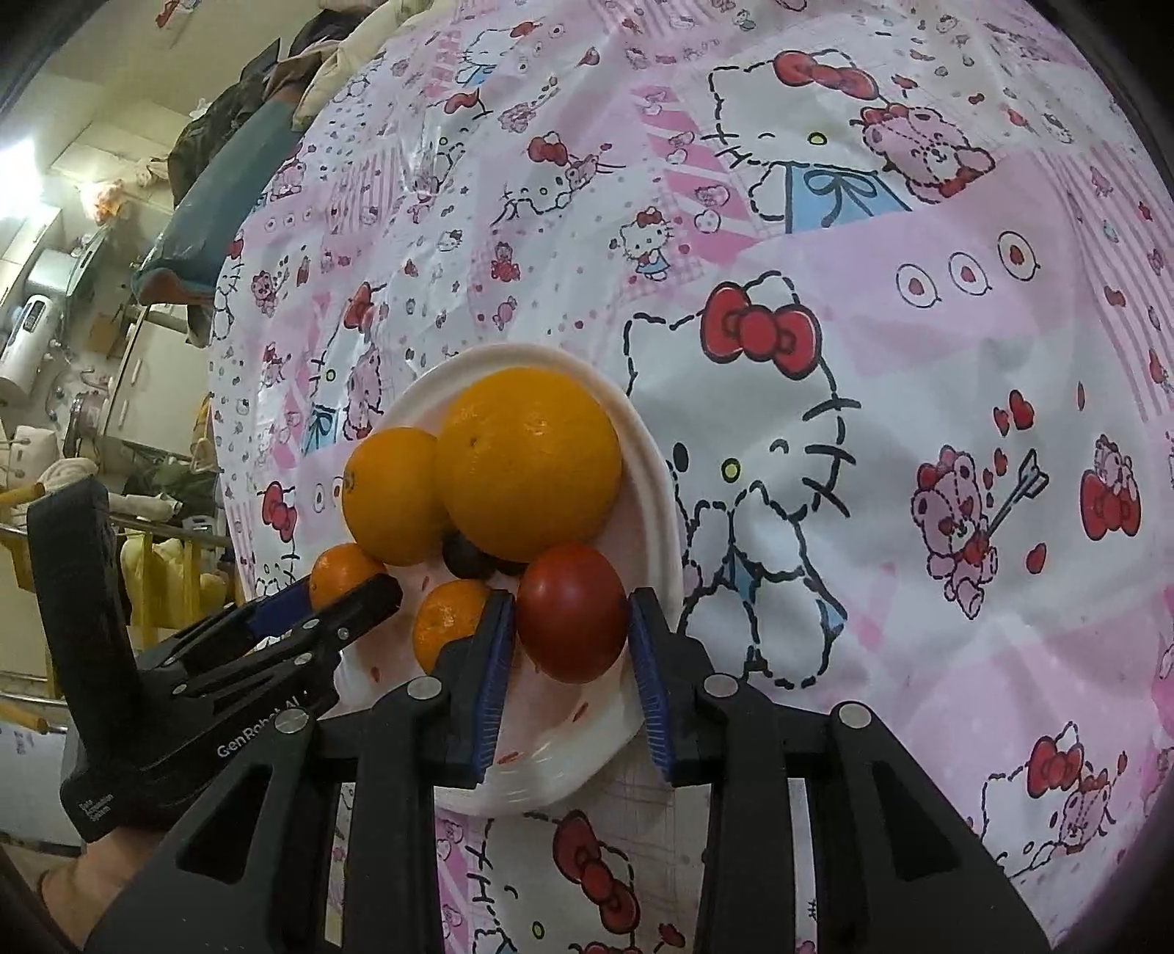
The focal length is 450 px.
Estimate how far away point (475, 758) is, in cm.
6.3
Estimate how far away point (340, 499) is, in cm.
25.1
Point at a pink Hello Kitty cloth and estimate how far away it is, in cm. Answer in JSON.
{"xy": [862, 253], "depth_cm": 11.3}
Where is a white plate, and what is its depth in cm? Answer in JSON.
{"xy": [560, 733], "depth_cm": 14.5}
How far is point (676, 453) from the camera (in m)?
0.15
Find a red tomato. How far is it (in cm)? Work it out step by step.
Pixel: (572, 604)
Endpoints: (572, 543), (572, 682)
Apparent span = 682 - 543 = 139 px
Physical span: about 3.9 cm
Distance from the camera = focal length * physical span / apparent span = 450 * 3.9 / 139 = 12.6 cm
